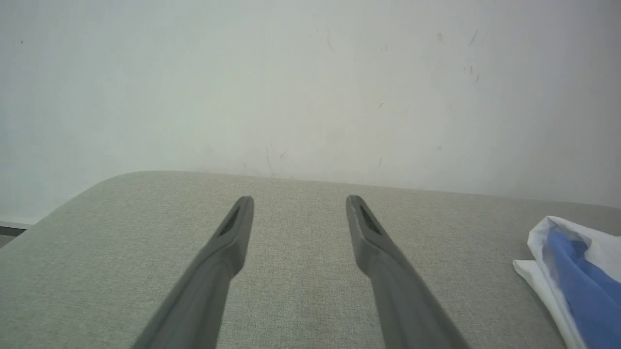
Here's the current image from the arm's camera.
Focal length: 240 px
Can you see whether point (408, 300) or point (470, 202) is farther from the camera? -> Point (470, 202).
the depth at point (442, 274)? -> 238 mm.
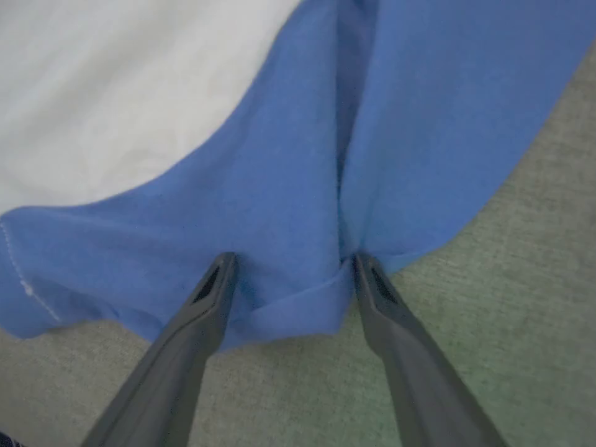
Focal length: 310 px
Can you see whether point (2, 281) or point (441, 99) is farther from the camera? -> Point (2, 281).
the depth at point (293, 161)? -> 97 mm.
